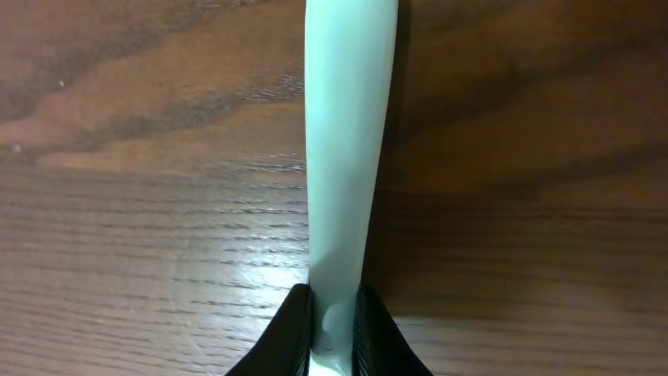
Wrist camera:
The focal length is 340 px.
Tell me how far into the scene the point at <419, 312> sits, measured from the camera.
4 inches

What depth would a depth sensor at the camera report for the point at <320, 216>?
3 inches

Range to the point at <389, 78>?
3 inches

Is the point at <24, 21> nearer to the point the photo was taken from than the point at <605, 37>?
Nope

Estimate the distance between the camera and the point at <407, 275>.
4 inches

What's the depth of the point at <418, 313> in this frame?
4 inches

